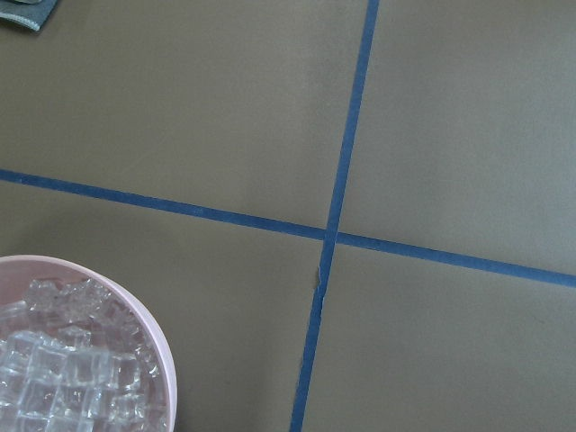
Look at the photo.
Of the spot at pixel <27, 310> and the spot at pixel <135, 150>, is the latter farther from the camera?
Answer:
yes
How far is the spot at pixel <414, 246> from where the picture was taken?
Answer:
36.5 centimeters
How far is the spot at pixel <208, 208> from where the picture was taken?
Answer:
37.4 centimeters
